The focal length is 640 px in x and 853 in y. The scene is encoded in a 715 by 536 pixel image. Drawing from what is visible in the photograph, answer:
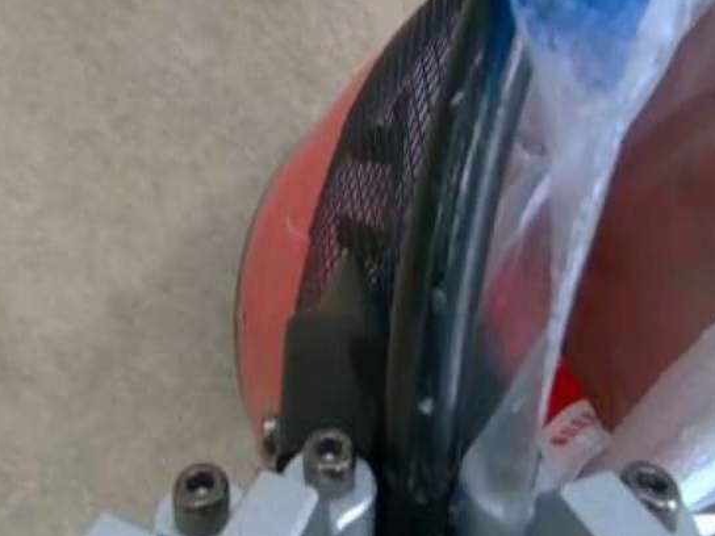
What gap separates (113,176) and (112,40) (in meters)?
0.059

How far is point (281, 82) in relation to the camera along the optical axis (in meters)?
0.410

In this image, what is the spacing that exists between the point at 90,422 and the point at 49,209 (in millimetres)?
90

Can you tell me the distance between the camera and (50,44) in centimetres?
34.5

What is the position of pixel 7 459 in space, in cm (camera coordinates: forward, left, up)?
(32.4, 18.5, -7.6)

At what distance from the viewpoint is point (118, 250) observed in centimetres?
35.6

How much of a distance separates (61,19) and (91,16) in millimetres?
16

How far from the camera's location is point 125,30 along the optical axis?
0.365 metres

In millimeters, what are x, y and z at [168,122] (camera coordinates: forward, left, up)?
(374, 111, 64)

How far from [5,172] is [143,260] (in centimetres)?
7.9

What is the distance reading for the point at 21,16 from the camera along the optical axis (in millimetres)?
339

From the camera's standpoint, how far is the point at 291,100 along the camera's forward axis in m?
0.413

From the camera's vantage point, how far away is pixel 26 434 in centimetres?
33.0

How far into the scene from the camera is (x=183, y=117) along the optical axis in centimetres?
37.8

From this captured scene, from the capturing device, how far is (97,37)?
358 mm

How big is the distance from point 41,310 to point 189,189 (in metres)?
0.097

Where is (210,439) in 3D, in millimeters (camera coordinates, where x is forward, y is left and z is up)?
(379, 89, -77)

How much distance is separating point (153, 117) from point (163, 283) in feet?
0.238
